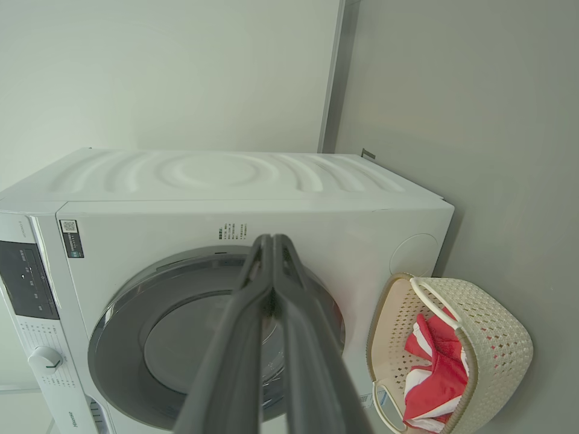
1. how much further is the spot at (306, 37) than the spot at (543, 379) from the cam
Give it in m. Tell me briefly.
Around 0.514 m, I think.
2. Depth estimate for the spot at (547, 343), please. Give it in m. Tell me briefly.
Approximately 0.403 m.
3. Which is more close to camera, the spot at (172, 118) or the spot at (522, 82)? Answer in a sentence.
The spot at (522, 82) is nearer the lens.
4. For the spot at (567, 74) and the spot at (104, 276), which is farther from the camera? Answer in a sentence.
The spot at (104, 276) is more distant.
